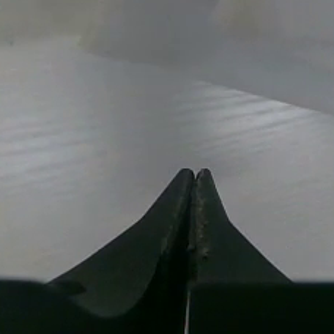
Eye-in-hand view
Q: What's the camera's distance to the spot at 51,255?
1. 0.218 meters
2. 0.141 meters
3. 0.338 meters
4. 0.524 meters
A: 1
Q: Has the spot at 27,214 got more than 0.26 meters of space between it and the camera?
1. Yes
2. No
A: 2
Q: What is the distance between the spot at 27,214 and the spot at 329,6, measured point to point?
1. 0.128 meters
2. 0.060 meters
A: 1
Q: Could you estimate how far the spot at 232,60 is from the camera?
1. 0.196 meters
2. 0.129 meters
A: 1
Q: What's the spatial distance between the spot at 51,255 and the spot at 81,147?
1. 0.022 meters
2. 0.045 meters
A: 2
Q: How much distance lies between the spot at 29,50 and the spot at 29,167, point to point?
1. 0.025 meters
2. 0.009 meters
3. 0.015 meters
4. 0.041 meters
A: 4
Q: How far is the spot at 29,167 from me, looking through this camera?
1. 0.199 meters
2. 0.093 meters
3. 0.043 meters
4. 0.426 meters
A: 1
